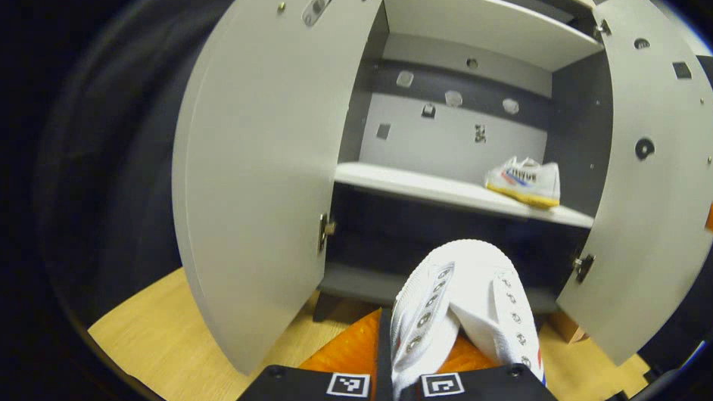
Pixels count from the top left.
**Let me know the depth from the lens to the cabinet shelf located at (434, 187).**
It's roughly 34.5 cm from the lens.

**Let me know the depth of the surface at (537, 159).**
It's roughly 46.7 cm from the lens.

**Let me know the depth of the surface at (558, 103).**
It's roughly 40.7 cm from the lens.

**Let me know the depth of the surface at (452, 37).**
It's roughly 42.7 cm from the lens.

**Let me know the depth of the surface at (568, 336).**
It's roughly 29.2 cm from the lens.

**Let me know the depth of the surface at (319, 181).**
It's roughly 30.2 cm from the lens.

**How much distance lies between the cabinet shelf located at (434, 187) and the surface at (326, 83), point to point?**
Somewhere around 22.4 cm.

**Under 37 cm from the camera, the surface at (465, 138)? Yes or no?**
no

